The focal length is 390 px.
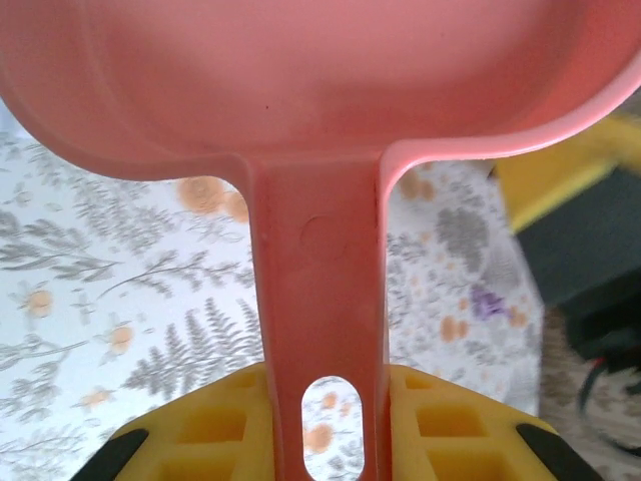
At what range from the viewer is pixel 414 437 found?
0.062 meters

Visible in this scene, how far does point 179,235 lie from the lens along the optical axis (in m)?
0.319

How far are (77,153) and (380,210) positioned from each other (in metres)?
0.057

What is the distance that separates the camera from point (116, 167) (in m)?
0.071

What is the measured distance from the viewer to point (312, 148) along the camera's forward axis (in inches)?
4.00

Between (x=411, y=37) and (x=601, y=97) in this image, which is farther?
(x=411, y=37)

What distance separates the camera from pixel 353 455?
433mm

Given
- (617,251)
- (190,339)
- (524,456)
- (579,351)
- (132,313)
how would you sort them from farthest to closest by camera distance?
(190,339) → (132,313) → (579,351) → (617,251) → (524,456)

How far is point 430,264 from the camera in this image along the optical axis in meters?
0.546

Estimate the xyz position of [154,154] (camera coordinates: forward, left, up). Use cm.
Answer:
(9.3, 4.1, 2.1)

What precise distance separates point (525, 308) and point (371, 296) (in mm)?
781

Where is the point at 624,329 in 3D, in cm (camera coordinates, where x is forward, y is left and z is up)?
(13.4, -10.4, -3.0)

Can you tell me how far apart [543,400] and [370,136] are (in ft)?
2.981

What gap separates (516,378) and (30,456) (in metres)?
0.718

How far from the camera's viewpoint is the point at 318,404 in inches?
15.92

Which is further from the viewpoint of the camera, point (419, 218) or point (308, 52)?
point (419, 218)

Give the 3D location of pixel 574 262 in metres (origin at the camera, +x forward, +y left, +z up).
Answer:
(0.128, -0.083, -0.007)

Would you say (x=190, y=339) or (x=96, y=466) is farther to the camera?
(x=190, y=339)

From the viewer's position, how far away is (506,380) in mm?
681

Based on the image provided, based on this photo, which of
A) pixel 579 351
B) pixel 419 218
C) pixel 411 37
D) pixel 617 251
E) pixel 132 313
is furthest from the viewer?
pixel 419 218

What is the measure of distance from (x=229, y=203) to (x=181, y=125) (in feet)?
0.820

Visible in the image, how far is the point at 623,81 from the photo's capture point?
6.6cm
